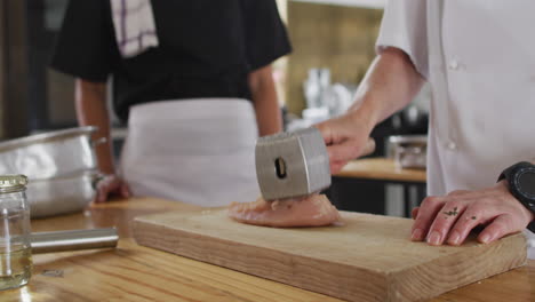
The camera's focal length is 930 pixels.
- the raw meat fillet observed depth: 1.50 metres.
